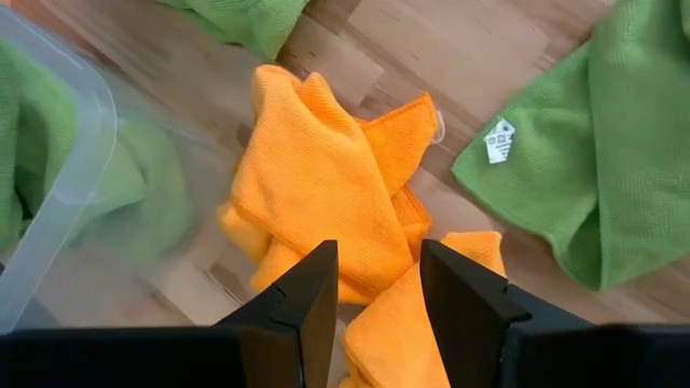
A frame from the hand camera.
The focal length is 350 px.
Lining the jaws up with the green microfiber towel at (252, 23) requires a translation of 82 mm left and 84 mm up.
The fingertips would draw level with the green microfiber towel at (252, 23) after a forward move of 183 mm.
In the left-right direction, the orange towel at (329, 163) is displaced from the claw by 25 mm left.
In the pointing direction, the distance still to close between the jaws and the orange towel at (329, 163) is 121 mm.
